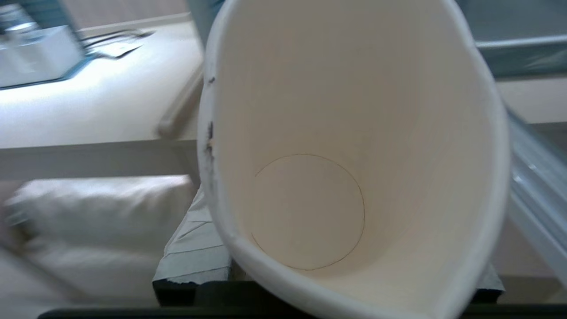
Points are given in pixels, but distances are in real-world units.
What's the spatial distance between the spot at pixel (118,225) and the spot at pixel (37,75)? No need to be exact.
48 centimeters
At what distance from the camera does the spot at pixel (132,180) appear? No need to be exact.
88 centimeters
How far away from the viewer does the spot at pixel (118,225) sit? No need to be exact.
90 centimeters
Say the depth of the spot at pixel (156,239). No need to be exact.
88 centimeters
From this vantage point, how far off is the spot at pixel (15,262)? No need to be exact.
99 centimeters
